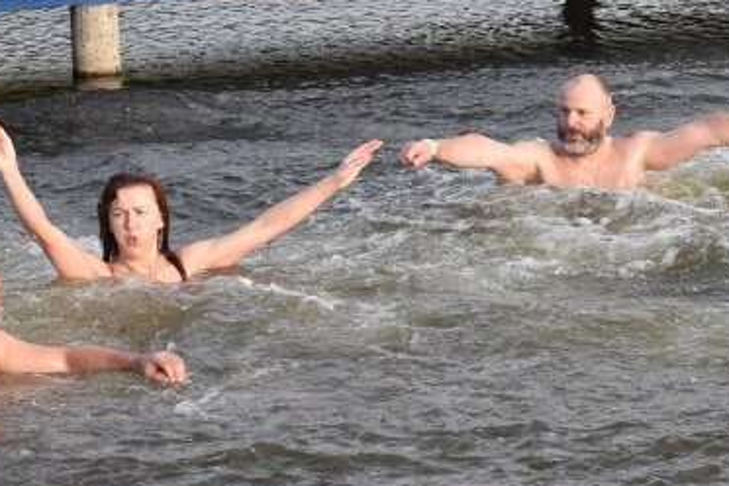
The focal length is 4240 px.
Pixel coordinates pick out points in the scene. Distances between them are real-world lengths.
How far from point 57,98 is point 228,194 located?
15.3 feet

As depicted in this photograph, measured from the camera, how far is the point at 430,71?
26.7m

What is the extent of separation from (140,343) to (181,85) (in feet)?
34.0

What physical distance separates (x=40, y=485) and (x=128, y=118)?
10833 mm

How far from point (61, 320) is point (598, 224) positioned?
10.7 feet

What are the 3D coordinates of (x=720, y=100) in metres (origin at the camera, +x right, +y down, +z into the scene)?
(2.04, -0.81, 24.24)

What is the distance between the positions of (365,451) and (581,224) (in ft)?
16.5

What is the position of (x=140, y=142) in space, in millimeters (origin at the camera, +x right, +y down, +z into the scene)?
(-1202, -541, 22744)

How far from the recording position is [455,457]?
528 inches

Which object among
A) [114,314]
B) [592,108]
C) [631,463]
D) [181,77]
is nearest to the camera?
[631,463]

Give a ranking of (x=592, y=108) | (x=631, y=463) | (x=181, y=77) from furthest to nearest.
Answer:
1. (x=181, y=77)
2. (x=592, y=108)
3. (x=631, y=463)

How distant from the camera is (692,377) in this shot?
14671mm

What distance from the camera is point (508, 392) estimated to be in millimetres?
14515

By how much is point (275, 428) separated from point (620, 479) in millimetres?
1416

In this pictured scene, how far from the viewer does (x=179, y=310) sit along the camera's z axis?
52.9 ft

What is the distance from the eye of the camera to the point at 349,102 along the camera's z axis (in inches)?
981

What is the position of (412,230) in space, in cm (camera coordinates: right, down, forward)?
(21, -6, 1857)

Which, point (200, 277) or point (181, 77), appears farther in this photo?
point (181, 77)

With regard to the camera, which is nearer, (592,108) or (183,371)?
(183,371)

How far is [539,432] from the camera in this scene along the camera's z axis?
45.3 feet

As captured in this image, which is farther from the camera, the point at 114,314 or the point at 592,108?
the point at 592,108

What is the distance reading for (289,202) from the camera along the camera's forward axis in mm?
16451

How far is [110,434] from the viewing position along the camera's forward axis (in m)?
13.9
